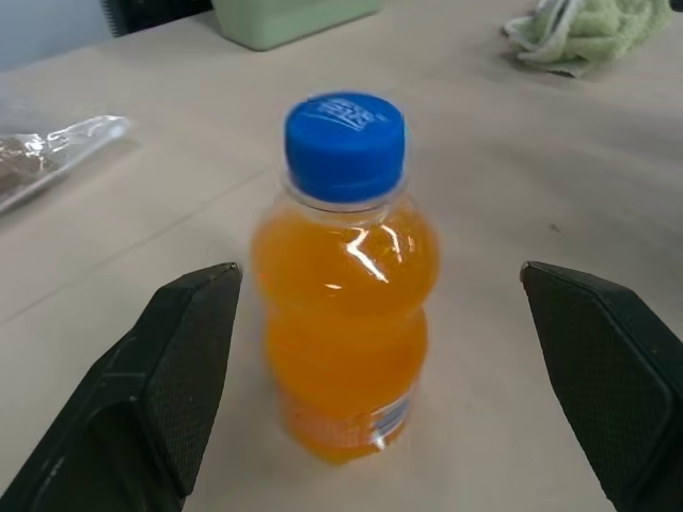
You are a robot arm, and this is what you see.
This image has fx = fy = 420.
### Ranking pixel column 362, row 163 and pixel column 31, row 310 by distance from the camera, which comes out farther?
Pixel column 31, row 310.

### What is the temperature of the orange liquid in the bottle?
The photo cannot show its temperature.

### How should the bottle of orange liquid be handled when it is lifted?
Grip its body gently and keep it upright.

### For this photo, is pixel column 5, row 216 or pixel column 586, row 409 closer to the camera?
Pixel column 586, row 409.

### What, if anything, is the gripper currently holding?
The gripper does not appear to be holding anything, as its jaws are open.

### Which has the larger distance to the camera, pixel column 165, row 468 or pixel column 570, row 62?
Pixel column 570, row 62.

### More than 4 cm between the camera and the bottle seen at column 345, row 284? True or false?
True.

